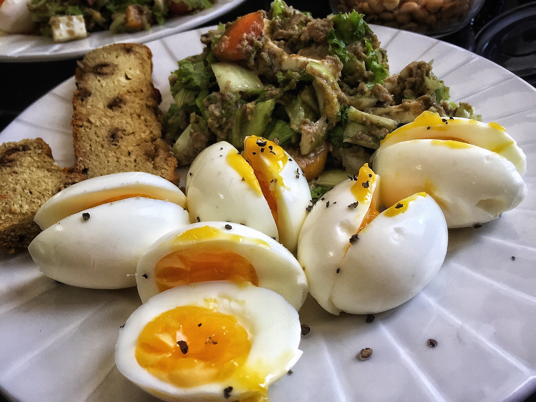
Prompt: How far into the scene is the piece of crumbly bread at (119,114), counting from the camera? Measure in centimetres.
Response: 23.8

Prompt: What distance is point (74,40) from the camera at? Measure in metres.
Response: 0.302

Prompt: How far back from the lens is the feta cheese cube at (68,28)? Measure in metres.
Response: 0.297

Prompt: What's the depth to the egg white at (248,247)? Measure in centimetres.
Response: 14.7

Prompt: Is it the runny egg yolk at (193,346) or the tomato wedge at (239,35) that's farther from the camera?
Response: tomato wedge

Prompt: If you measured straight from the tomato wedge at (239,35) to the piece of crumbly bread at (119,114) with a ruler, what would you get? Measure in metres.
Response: 0.073

